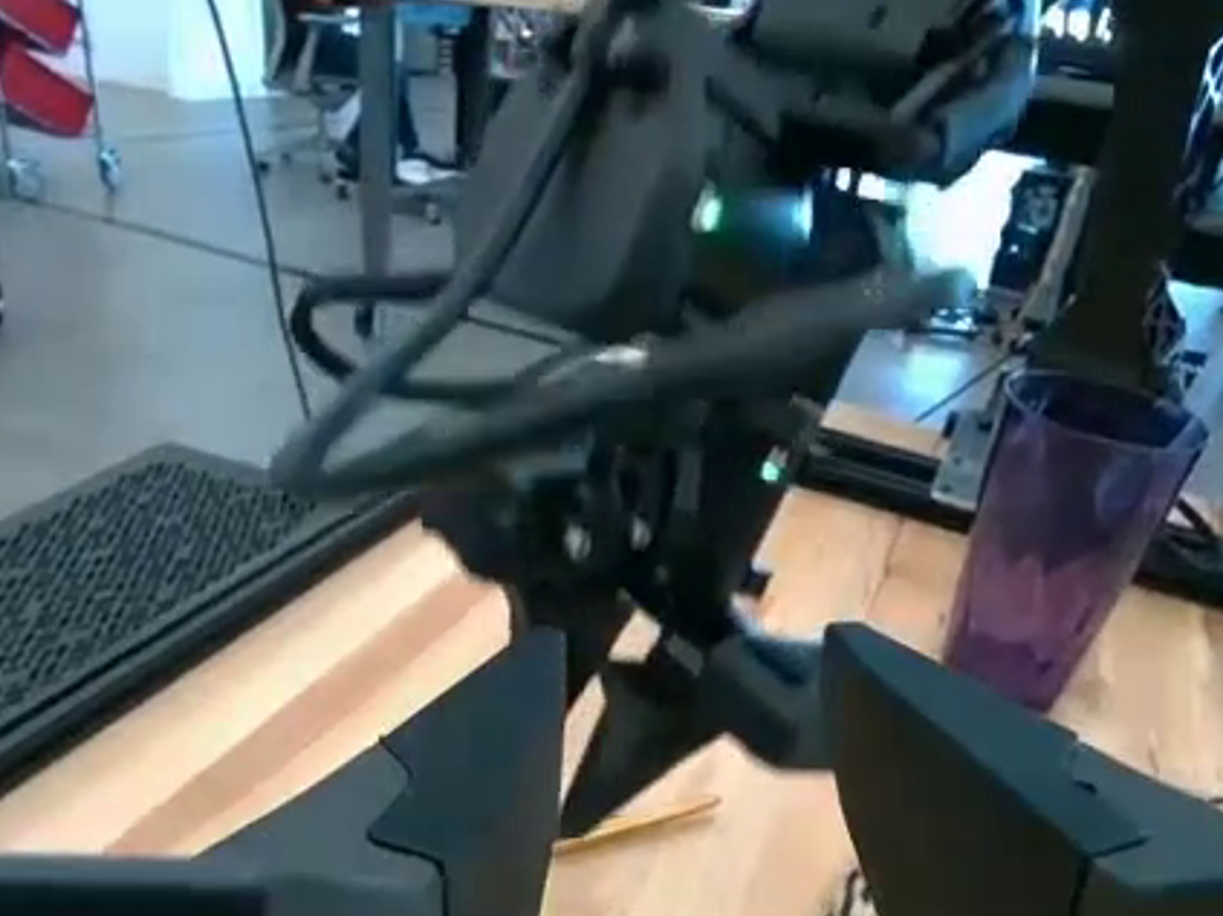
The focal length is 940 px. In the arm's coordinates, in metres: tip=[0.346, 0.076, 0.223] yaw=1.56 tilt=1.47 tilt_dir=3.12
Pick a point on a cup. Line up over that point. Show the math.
Cup: at (1056, 547)
Spot straight below the gripper: below the image
Error right in the image ≈ 0.205 m
Error up in the image ≈ 0.286 m
Image right, in the arm's axes = (cos(yaw), sin(yaw)) = (cos(1.56), sin(1.56)) = (0.011, 1.000)
Image up, in the arm's axes = (-sin(yaw), cos(yaw)) = (-1.000, 0.011)
Move = error right * image right + error up * image up = 0.205 * (0.011, 1.000) + 0.286 * (-1.000, 0.011) = (-0.284, 0.208) m
Goal = tip + move = (0.346, 0.076) + (-0.284, 0.208) = (0.062, 0.284) m
Length of the move = sqrt((-0.284)^2 + 0.208^2) = 0.352 m
Already lined up (within 0.02 m)? 0.352 >= 0.02, so no
